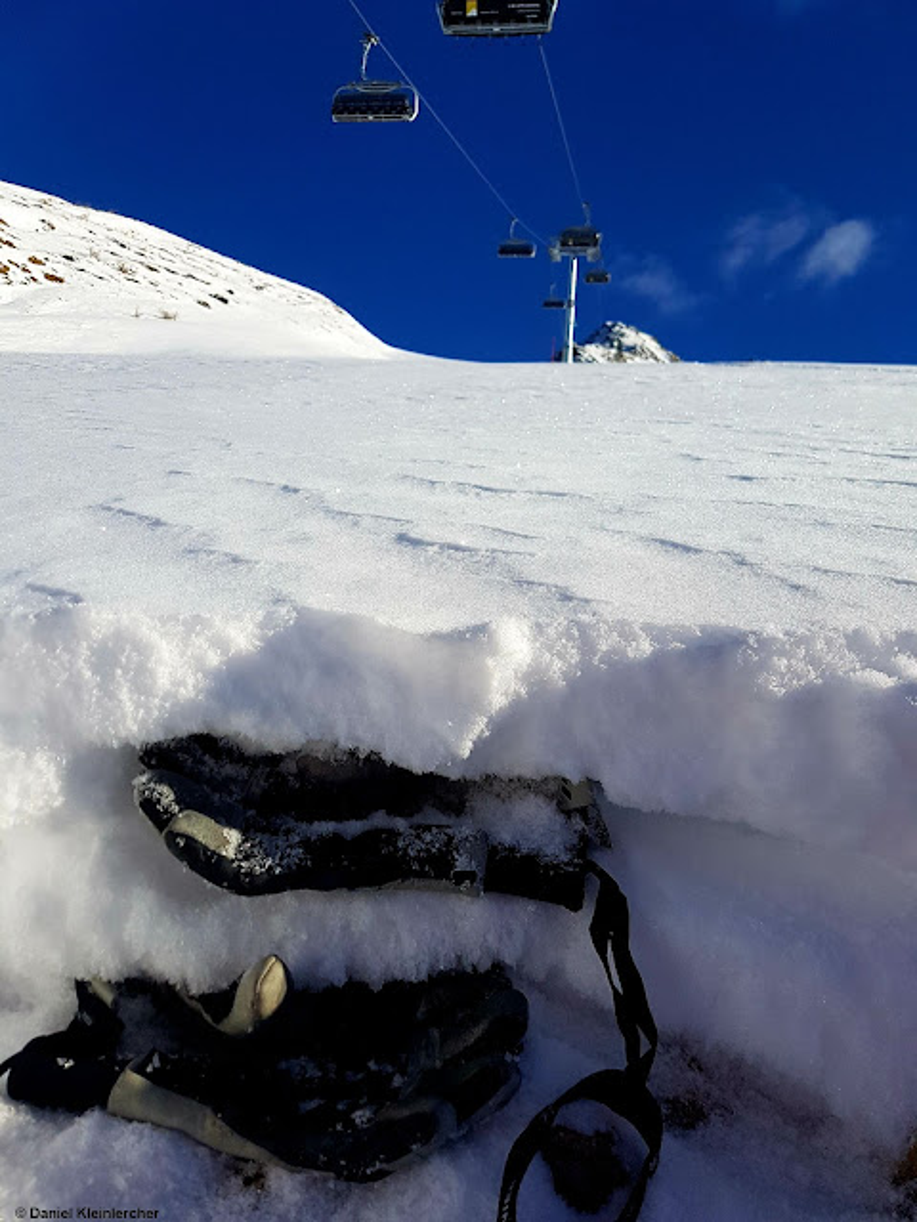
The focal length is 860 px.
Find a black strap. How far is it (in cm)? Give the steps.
Position in the image: (604, 1083)
Endpoints: (512, 1221), (619, 888)
Size in pixels = sqrt((619 - 512)^2 + (1221 - 888)^2) = 350 px
True size ≈ 18.0 cm
Depth = focal length * true size / size in pixels = 860 * 18.0 / 350 = 44.2 cm
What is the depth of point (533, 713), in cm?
49.7
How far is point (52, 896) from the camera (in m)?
0.51
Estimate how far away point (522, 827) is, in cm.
51.1
